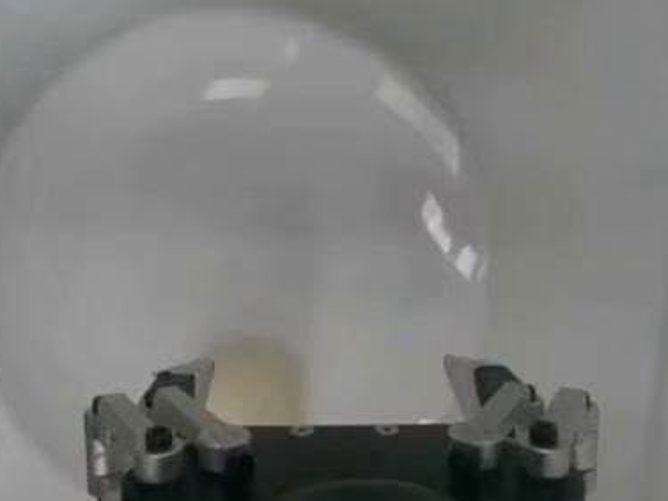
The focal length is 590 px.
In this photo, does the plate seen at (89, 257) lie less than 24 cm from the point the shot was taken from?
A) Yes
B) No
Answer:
B) No
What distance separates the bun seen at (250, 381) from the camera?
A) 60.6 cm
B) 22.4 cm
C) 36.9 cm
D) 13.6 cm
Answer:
C) 36.9 cm
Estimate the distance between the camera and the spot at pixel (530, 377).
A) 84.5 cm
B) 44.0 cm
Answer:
B) 44.0 cm
